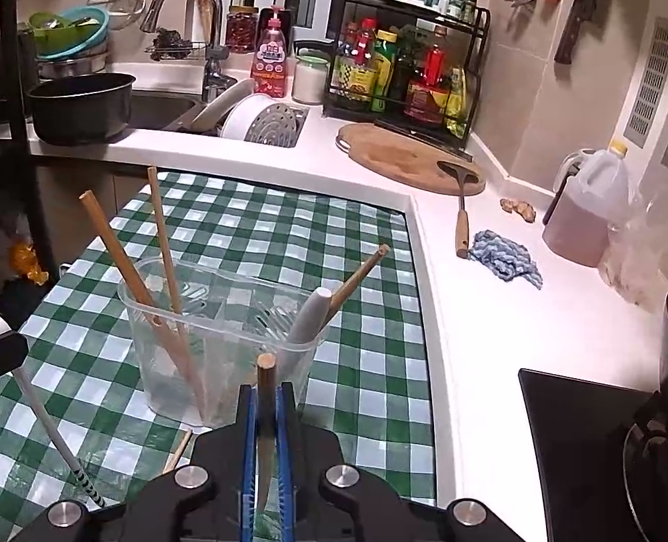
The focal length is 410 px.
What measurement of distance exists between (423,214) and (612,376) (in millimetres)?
402

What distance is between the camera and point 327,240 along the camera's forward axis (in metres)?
0.652

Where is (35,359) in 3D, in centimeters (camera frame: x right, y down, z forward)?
(-32.1, 9.3, 35.0)

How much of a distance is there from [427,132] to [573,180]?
0.471 metres

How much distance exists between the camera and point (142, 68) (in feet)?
3.624

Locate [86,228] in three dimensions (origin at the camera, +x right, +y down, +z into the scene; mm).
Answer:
(-564, -107, 817)

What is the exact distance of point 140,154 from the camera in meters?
0.705

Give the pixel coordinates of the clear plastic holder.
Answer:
[225, 342]

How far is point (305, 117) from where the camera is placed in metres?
1.008

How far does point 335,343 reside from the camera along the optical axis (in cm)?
47.7

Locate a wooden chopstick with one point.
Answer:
(265, 436)

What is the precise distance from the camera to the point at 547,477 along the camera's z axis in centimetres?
32.0

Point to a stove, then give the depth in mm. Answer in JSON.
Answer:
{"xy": [592, 436], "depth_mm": 368}

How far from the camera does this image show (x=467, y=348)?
44.2 centimetres

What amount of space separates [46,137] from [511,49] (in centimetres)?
104.2

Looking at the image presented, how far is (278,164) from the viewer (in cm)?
73.1

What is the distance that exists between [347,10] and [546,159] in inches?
25.76

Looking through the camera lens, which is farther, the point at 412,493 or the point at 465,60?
the point at 465,60

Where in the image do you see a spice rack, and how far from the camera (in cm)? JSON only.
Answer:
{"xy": [405, 62], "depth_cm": 101.9}

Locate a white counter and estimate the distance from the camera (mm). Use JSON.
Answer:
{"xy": [485, 289], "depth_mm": 546}

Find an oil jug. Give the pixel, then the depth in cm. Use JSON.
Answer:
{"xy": [592, 202], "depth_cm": 63.6}

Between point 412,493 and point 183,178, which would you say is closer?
point 412,493

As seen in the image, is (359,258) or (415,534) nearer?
(415,534)
